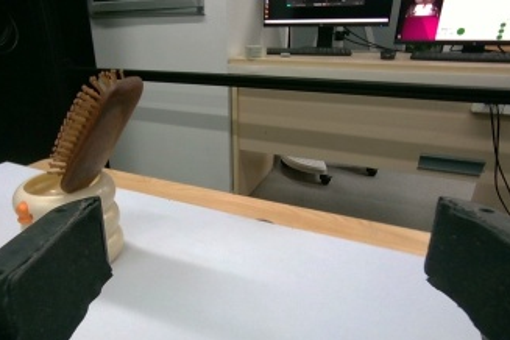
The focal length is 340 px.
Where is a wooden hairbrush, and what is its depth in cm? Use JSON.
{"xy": [105, 102], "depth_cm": 28.2}
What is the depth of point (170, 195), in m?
0.587
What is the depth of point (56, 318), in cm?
7.1
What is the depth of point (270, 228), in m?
0.456
